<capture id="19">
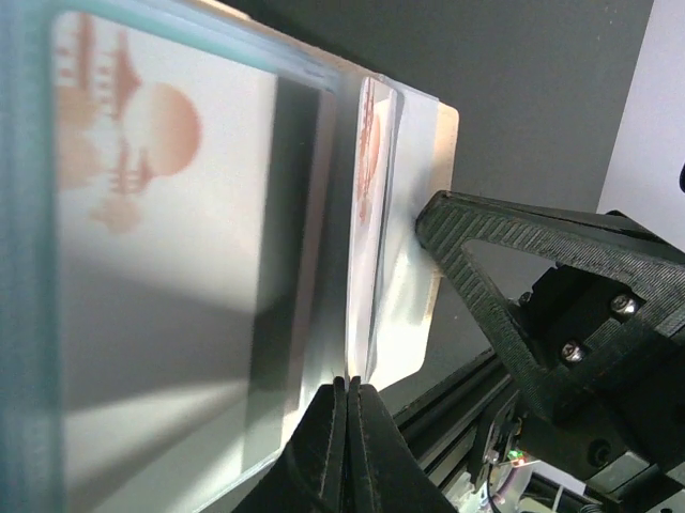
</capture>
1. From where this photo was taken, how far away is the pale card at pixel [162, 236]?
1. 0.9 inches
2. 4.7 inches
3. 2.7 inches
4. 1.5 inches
3
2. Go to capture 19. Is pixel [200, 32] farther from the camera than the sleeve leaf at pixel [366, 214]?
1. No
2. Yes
1
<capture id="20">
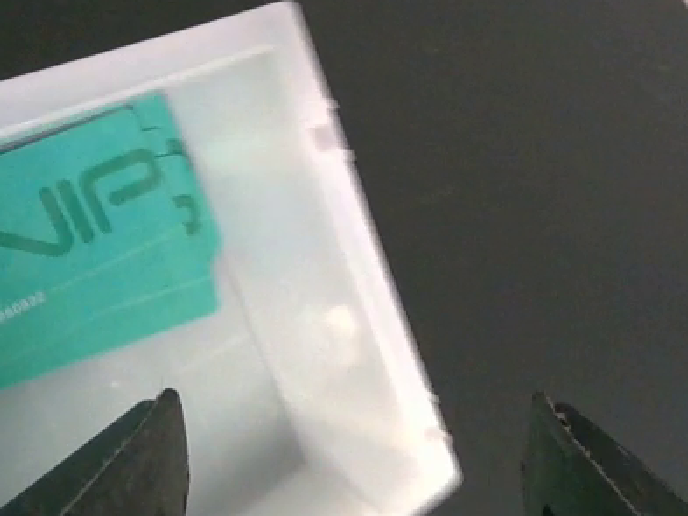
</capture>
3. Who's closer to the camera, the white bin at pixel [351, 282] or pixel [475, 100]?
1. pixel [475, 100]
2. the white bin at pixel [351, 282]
2
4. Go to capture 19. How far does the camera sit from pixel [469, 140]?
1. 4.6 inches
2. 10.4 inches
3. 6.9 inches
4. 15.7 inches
3
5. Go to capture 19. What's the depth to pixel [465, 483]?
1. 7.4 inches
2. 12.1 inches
2
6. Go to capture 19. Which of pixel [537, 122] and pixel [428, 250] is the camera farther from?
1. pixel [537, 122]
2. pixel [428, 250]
1
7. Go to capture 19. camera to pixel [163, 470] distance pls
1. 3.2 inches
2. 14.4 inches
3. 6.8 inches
1
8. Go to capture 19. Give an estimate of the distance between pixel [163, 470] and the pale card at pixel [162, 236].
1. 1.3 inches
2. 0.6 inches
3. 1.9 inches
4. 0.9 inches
3
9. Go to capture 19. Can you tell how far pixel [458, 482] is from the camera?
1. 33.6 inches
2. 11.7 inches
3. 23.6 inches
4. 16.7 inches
2
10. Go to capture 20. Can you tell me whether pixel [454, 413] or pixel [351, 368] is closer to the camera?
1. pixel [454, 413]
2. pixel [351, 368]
2
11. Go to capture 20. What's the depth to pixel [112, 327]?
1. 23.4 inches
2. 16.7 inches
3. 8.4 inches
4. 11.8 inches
3
